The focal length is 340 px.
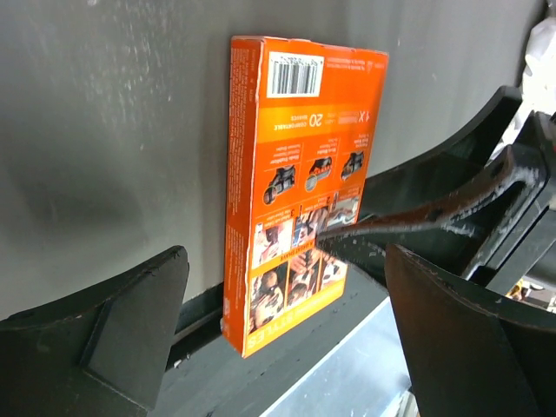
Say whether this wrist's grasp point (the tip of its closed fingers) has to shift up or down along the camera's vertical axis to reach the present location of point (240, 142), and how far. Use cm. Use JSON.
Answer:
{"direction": "up", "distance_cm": 5.0}

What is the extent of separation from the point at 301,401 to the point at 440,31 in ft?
1.188

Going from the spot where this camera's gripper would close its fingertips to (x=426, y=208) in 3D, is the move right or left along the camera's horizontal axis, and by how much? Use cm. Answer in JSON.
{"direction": "right", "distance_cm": 7.0}

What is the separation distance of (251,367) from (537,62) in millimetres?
518

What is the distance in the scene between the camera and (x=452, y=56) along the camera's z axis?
0.311 metres

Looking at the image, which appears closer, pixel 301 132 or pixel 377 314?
pixel 301 132

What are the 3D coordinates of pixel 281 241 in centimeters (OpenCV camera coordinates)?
(-0.1, 1.8, 18.7)

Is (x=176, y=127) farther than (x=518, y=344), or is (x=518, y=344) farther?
(x=176, y=127)

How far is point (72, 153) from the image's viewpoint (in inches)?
4.78

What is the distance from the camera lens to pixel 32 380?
6.1cm

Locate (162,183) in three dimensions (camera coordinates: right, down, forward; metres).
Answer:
(-0.053, -0.011, 0.151)

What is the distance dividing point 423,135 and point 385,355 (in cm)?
32.6

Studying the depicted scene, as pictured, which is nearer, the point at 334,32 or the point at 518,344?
the point at 518,344

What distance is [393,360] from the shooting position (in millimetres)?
536

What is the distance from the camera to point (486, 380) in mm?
72

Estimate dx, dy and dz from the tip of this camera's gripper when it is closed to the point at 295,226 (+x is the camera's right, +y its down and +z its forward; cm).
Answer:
(0.7, -0.9, 4.2)

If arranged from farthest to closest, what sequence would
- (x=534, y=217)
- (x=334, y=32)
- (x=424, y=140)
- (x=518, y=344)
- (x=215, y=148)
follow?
(x=424, y=140) > (x=334, y=32) > (x=215, y=148) > (x=534, y=217) > (x=518, y=344)

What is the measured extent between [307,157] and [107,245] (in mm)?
102

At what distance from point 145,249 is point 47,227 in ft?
0.140

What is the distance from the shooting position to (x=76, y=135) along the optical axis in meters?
0.120

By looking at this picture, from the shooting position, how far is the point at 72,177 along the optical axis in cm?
12.4

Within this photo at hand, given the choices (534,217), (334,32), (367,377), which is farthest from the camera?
(367,377)

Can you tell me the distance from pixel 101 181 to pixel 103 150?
12 millimetres

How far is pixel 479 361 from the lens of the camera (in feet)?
0.245

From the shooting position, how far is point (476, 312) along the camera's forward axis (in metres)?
0.076

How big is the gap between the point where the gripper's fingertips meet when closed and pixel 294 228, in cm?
4.3

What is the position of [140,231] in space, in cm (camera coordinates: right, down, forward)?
(-6.4, 1.0, 15.2)
